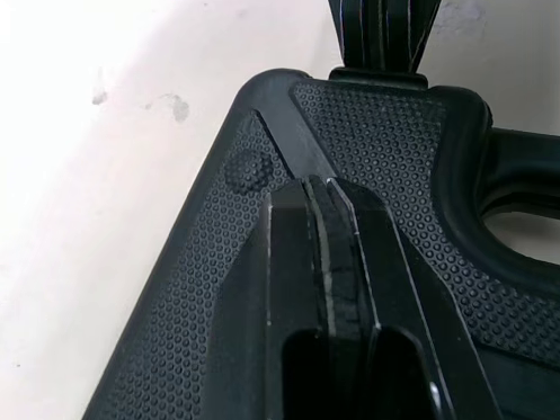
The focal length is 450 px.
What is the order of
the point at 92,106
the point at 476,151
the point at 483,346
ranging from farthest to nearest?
the point at 92,106 > the point at 476,151 > the point at 483,346

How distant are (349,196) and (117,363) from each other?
6.3 centimetres

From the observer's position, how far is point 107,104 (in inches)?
8.92

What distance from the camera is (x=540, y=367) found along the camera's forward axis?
0.240ft

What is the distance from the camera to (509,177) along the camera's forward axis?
0.338 feet

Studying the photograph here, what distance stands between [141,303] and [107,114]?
5.83 inches

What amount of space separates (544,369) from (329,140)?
63mm

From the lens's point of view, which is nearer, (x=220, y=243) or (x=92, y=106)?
(x=220, y=243)

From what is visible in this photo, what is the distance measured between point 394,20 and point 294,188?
0.189ft

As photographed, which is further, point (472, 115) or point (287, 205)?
point (472, 115)

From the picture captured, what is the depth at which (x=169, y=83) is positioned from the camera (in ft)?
0.72

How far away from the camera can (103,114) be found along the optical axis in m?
0.22

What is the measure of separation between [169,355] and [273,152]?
0.05 meters

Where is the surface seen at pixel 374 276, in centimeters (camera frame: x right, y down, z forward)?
(1.3, 0.9, 6.1)

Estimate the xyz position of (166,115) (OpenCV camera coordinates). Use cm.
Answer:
(-5.3, -4.4, 20.8)

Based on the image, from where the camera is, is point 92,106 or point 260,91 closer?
point 260,91

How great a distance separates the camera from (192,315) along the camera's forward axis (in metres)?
0.09

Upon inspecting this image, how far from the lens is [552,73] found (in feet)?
0.50

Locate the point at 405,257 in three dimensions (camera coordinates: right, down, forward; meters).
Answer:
(0.018, 0.007, 0.064)

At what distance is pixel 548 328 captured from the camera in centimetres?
7.5

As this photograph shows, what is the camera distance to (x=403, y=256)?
6.4 centimetres

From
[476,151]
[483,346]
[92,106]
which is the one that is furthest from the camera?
[92,106]

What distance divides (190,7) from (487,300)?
22.7 centimetres
